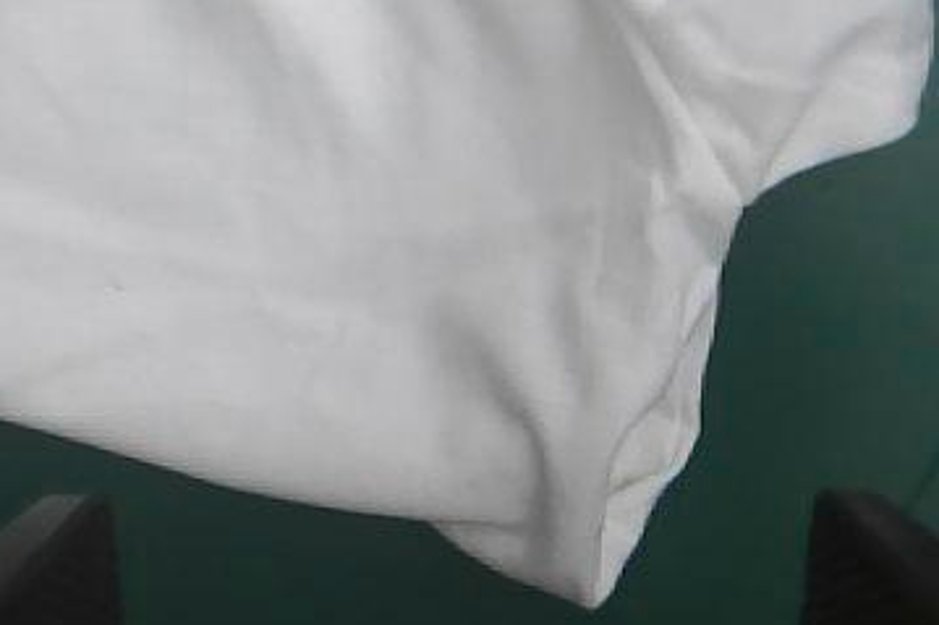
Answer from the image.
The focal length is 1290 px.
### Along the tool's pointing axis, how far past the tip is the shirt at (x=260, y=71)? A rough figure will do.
To be level with the shirt at (x=260, y=71), the gripper must still advance 13 centimeters.

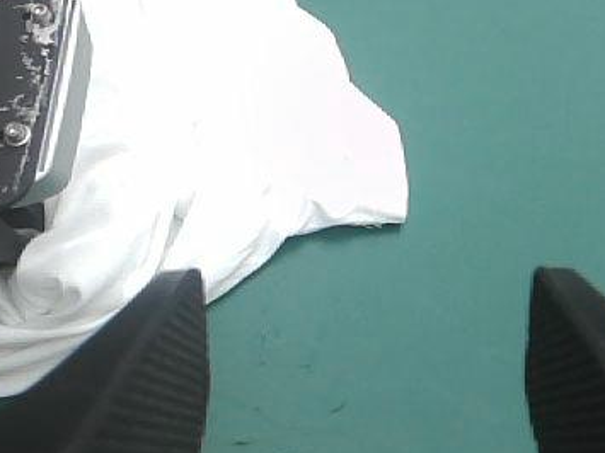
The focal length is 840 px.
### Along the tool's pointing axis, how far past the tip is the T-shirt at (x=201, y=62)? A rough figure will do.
To be level with the T-shirt at (x=201, y=62), the gripper must still advance 34 centimeters.

